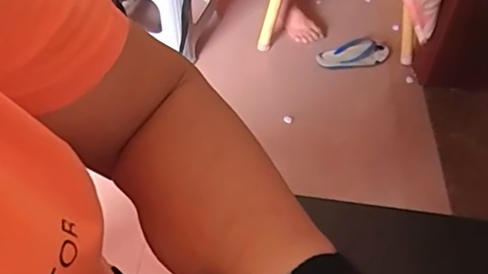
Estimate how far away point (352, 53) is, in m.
1.581
